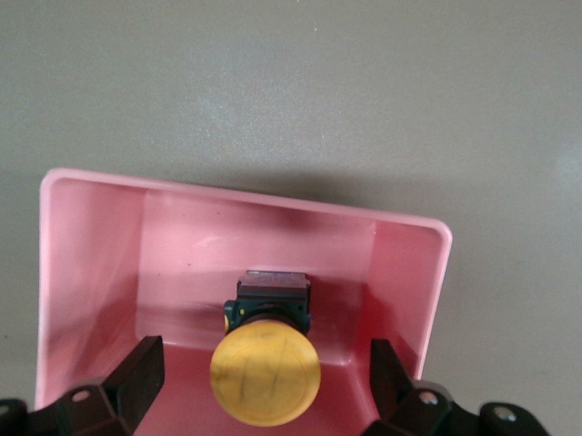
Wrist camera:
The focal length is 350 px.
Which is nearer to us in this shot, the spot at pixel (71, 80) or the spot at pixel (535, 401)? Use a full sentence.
When the spot at pixel (71, 80) and the spot at pixel (535, 401) are compared by distance to the camera, the closer is the spot at pixel (71, 80).
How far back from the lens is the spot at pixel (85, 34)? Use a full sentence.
From where the picture was taken, the spot at pixel (85, 34) is about 0.175 m away.
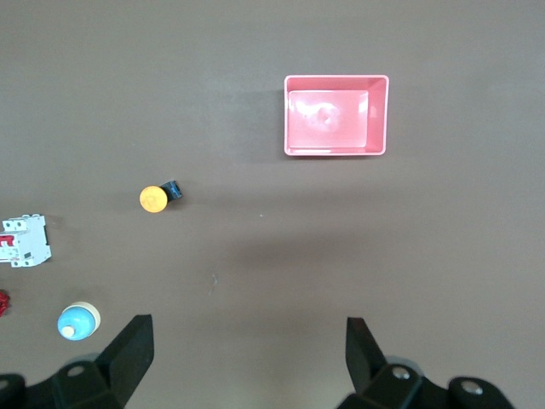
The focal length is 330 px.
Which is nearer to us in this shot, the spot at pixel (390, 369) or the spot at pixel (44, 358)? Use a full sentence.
When the spot at pixel (390, 369) and the spot at pixel (44, 358) are compared by distance to the camera, the closer is the spot at pixel (390, 369).
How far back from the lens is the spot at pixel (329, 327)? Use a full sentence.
From where the picture was taken, the spot at pixel (329, 327) is about 0.597 m away.
